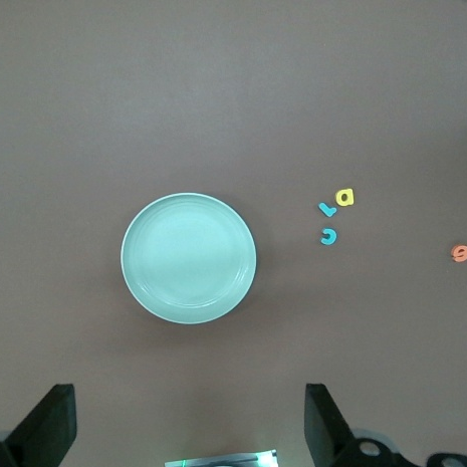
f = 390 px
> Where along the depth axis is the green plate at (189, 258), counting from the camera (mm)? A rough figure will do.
Its depth is about 592 mm.
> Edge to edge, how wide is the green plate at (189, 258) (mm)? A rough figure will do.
198 mm, roughly.
